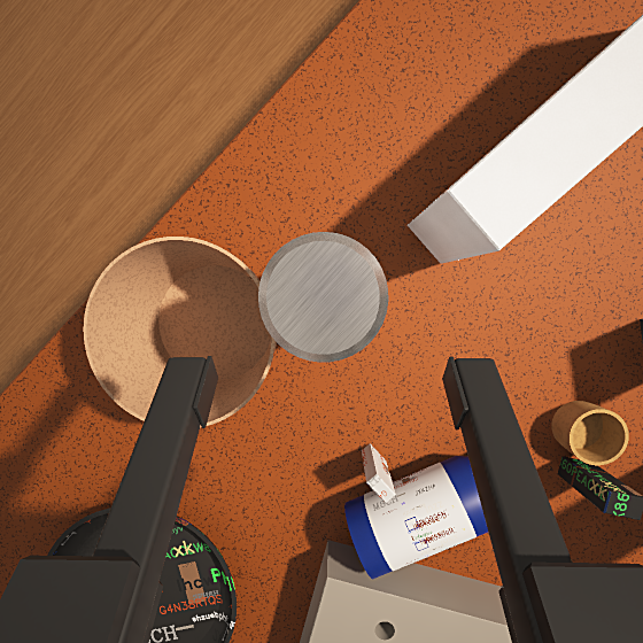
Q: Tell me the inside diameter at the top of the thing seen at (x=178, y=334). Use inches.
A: 4.2 inches
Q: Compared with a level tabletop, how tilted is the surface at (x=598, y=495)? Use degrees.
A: 90 deg
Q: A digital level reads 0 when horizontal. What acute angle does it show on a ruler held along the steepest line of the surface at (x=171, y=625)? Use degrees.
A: 0 deg
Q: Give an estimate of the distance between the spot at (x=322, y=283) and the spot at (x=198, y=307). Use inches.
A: 6.4 inches
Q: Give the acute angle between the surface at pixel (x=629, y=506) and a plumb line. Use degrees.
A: 90 deg
